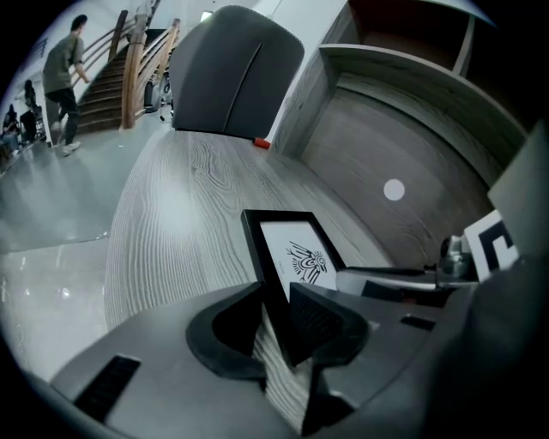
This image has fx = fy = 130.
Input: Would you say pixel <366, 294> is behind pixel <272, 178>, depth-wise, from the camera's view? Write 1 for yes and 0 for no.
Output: 0
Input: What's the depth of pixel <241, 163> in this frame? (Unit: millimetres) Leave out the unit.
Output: 252
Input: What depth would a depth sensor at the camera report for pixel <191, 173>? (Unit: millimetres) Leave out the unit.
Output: 174
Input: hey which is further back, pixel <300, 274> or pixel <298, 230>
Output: pixel <298, 230>
